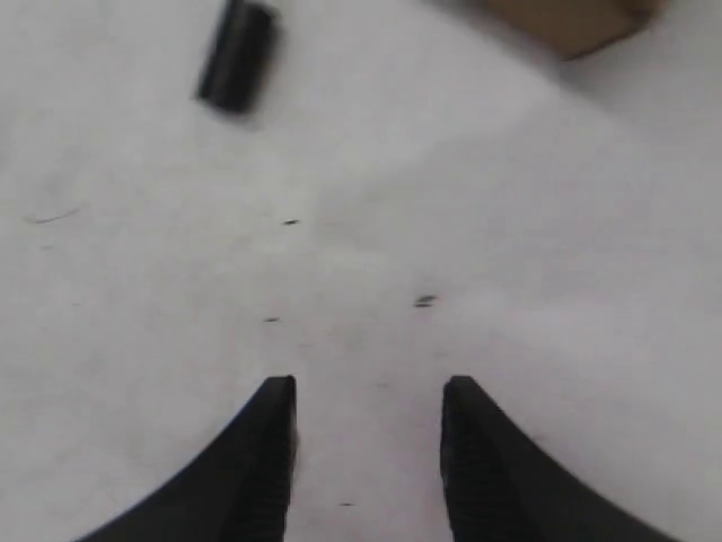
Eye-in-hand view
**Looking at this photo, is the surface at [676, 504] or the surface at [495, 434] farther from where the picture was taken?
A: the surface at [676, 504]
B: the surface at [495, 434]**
A

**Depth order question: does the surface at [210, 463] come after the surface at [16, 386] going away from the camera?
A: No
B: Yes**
A

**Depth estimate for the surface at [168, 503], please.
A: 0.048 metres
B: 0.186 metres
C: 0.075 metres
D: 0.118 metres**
C

